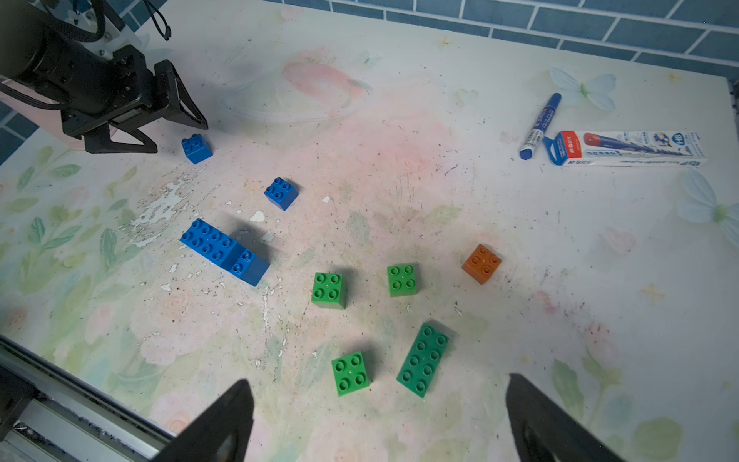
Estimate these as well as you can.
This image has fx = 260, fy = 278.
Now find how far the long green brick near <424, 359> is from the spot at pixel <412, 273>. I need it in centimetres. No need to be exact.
I get 9 centimetres.
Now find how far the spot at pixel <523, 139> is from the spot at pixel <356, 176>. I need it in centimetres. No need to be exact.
I get 26 centimetres.
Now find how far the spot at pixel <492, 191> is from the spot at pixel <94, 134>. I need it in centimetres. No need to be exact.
I get 51 centimetres.
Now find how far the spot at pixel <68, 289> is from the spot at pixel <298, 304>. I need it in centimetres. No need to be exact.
I get 32 centimetres.
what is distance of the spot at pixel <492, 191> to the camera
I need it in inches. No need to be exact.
Depth: 14 inches.
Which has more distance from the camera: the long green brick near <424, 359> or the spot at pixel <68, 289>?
Probably the spot at pixel <68, 289>.
